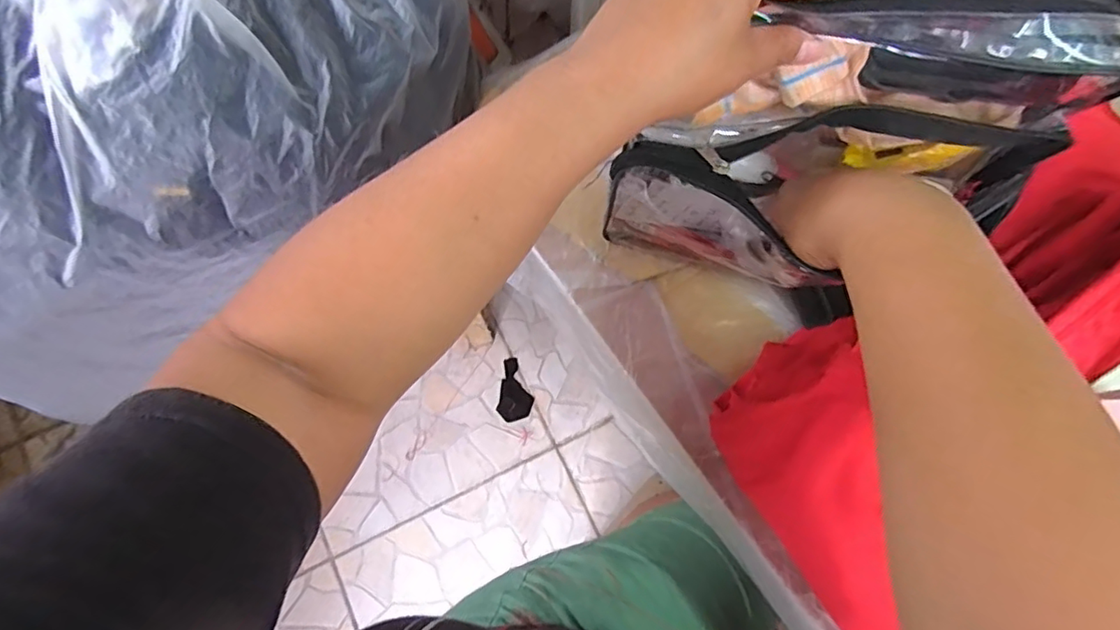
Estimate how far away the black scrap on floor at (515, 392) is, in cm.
105.2
